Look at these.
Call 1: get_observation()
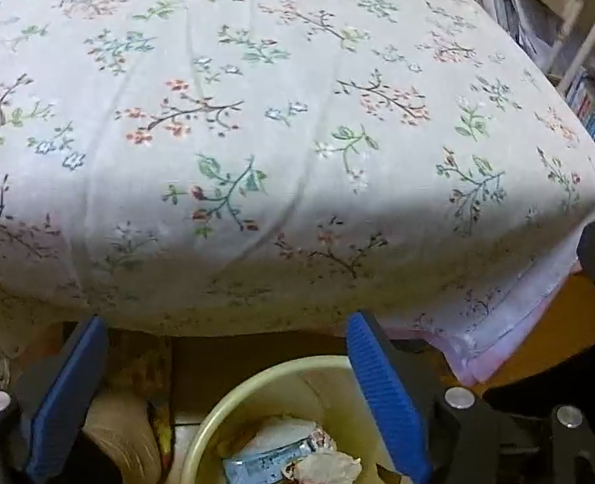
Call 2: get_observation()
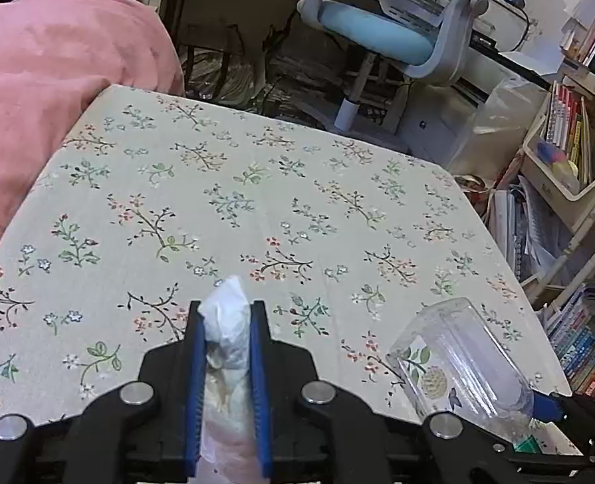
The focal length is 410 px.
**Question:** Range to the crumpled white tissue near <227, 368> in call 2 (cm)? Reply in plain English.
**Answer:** The camera is 11.0 centimetres from the crumpled white tissue near <227, 368> in call 2.

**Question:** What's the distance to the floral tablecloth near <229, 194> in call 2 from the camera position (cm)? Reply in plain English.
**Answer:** 37.1 centimetres or so.

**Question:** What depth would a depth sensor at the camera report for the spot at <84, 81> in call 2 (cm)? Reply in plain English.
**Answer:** That's 39.8 centimetres.

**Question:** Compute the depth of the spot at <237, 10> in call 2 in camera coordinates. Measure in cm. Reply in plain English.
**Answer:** Roughly 151.5 centimetres from the viewpoint.

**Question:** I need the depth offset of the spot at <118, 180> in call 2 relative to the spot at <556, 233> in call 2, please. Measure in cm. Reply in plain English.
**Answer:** About -59.2 centimetres.

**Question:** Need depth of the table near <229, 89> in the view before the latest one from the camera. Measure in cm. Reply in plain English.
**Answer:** Depth: 19.9 centimetres.

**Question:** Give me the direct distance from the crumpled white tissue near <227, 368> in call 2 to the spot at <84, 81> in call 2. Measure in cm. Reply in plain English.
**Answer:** The distance is about 42.5 centimetres.

